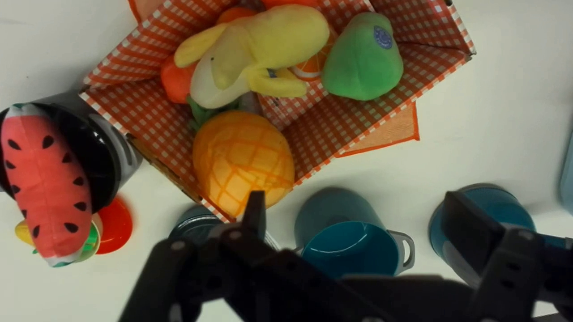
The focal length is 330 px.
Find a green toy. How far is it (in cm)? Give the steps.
Pixel: (363, 70)
Edge pixels: (333, 46), (403, 68)
Span in pixels = √((403 - 333)² + (68 - 46)²) = 73 px
True span ≈ 6.1 cm
Depth = focal length · true span / span in pixels = 330 · 6.1 / 73 = 27.6 cm
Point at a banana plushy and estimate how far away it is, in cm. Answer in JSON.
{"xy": [245, 50], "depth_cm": 23.5}
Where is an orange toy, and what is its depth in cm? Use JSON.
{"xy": [243, 163], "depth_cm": 24.7}
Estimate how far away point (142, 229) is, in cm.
42.2
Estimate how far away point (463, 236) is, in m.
0.139
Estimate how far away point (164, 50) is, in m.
0.288
